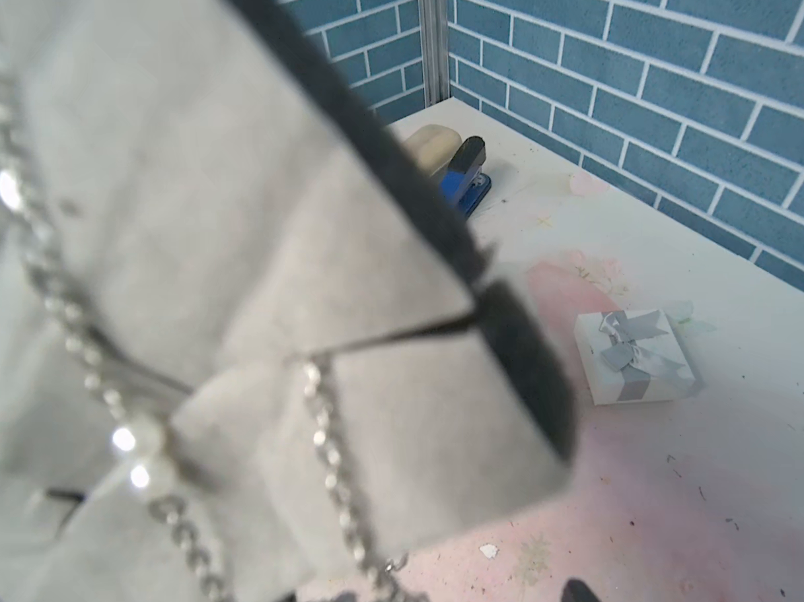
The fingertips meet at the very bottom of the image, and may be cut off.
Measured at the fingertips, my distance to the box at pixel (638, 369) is 328 millimeters.
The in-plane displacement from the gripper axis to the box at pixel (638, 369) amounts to 179 millimeters right and 92 millimeters down.
